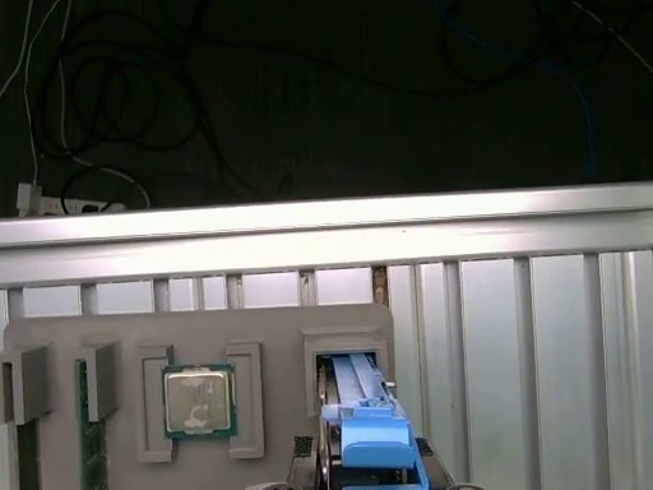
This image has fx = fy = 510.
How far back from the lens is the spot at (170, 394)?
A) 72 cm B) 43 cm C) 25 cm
C) 25 cm
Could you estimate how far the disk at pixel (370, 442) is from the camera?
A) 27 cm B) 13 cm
B) 13 cm
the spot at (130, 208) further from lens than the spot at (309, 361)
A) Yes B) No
A) Yes
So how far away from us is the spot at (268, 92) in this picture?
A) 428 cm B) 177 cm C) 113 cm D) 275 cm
C) 113 cm
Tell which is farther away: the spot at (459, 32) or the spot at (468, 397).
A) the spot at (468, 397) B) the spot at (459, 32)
B) the spot at (459, 32)
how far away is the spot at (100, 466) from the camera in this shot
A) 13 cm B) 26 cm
B) 26 cm
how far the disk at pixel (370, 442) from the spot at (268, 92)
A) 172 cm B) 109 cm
B) 109 cm
